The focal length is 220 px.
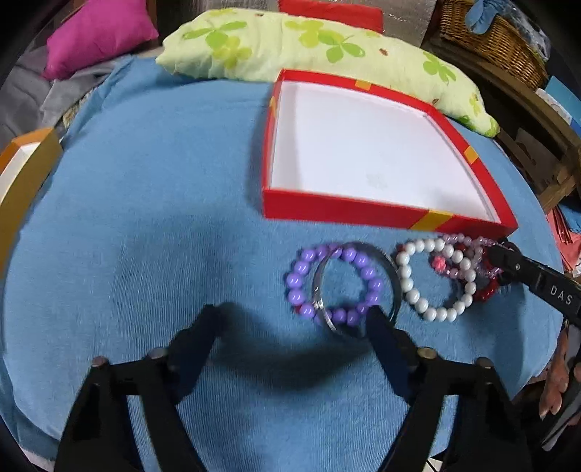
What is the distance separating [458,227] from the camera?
0.480 feet

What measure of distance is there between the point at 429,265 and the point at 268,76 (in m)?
0.356

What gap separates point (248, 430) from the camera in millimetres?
90

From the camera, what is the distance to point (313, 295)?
12.5 centimetres

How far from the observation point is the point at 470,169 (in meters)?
0.212

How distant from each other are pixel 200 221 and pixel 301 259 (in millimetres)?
74

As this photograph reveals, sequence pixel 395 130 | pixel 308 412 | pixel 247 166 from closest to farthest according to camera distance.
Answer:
pixel 308 412 → pixel 247 166 → pixel 395 130

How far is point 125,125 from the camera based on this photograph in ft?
0.706

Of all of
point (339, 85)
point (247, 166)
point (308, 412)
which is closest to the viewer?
point (308, 412)

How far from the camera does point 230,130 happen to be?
8.00 inches

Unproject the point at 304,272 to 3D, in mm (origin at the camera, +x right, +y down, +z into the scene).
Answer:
(8, 14, 132)

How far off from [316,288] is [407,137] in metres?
0.230

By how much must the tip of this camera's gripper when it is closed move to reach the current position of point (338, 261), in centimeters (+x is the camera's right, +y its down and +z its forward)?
(3.1, -2.7, 1.1)

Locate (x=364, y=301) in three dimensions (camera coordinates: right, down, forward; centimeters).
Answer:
(4.4, 3.2, 12.7)

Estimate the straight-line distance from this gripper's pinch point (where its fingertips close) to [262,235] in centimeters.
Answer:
4.9

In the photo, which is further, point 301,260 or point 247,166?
point 247,166

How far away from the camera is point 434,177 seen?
0.192m

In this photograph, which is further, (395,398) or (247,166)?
(247,166)

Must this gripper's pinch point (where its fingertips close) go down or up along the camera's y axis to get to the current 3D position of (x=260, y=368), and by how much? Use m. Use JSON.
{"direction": "down", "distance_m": 0.029}

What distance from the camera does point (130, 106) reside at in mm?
249

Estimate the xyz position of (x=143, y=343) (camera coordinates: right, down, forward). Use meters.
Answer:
(-0.087, 0.056, 0.103)

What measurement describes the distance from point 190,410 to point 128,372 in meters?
0.058

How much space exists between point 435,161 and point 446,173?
0.069ft

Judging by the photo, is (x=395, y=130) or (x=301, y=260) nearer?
(x=301, y=260)

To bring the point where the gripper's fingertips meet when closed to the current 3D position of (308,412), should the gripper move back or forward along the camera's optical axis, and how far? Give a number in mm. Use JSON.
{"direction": "back", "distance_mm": 33}

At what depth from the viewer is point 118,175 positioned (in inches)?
6.41

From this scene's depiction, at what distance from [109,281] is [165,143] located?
0.502ft
